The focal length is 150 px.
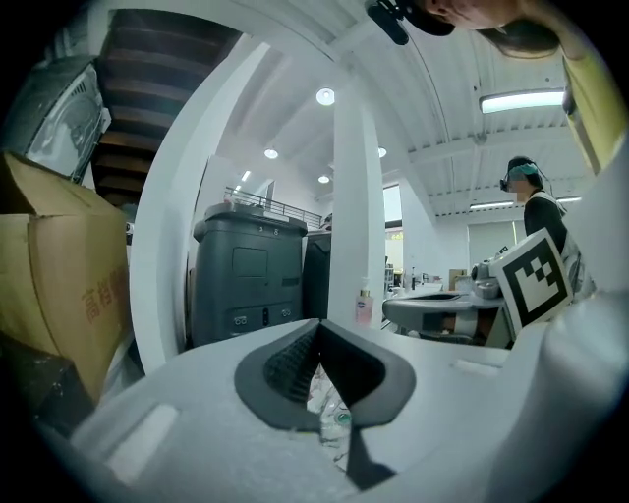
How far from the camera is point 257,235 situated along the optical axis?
628 millimetres

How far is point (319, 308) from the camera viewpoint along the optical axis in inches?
38.83

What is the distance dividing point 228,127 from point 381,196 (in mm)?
5877

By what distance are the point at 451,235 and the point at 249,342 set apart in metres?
6.215

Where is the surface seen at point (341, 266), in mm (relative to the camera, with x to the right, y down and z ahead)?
(131, 91, 771)

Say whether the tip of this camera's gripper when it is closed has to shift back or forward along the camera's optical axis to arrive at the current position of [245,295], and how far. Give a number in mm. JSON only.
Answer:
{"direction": "forward", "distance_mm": 464}

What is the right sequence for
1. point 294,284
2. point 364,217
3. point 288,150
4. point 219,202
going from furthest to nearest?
1. point 288,150
2. point 219,202
3. point 294,284
4. point 364,217

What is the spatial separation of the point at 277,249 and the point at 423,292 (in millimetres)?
1928

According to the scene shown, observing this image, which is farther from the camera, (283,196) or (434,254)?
(283,196)

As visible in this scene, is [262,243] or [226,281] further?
[262,243]

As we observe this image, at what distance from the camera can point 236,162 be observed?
4.791m

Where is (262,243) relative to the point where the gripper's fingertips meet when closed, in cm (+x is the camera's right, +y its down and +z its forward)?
(-24.9, -8.2, 53.4)

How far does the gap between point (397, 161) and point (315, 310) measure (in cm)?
228.4

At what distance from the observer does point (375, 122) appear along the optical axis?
1255mm

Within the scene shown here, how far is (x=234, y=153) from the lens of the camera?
4.565m

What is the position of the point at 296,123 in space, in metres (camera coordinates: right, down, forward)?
(-0.643, -4.006, 3.851)

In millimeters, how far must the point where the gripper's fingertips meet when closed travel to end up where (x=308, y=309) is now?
1009

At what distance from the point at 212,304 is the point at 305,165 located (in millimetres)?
6792

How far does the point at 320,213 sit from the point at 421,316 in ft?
24.105

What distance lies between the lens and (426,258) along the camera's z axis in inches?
180.19

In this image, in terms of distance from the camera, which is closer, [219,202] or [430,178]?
[219,202]

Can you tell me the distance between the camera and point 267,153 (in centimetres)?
480.7

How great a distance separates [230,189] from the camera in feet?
16.166

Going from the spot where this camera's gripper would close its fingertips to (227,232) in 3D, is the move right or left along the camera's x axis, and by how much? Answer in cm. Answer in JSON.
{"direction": "left", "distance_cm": 36.8}

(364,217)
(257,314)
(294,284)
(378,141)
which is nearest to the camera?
(257,314)

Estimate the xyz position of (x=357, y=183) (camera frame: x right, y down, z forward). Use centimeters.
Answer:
(21.6, -35.4, 73.9)

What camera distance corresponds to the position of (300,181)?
6.516m
